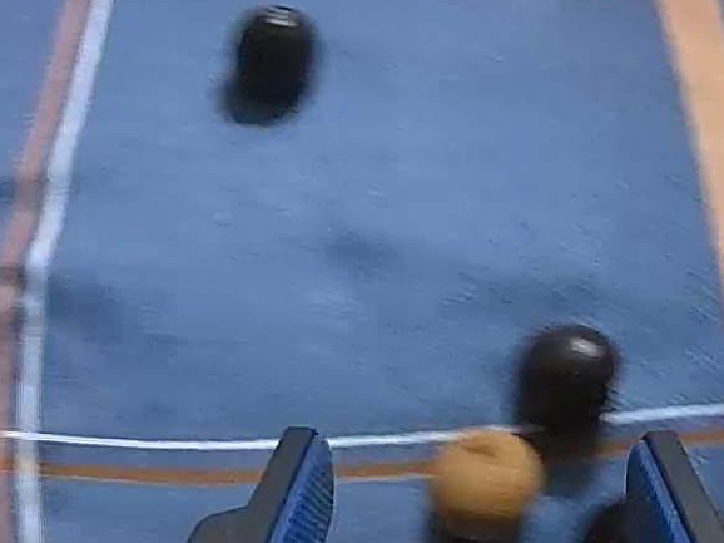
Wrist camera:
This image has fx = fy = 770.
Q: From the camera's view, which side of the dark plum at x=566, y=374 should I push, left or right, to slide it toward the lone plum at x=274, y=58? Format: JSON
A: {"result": "right"}
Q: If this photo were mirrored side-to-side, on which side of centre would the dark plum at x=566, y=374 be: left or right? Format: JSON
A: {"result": "left"}
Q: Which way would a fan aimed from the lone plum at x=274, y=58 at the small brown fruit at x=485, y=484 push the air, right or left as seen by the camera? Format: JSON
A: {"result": "right"}
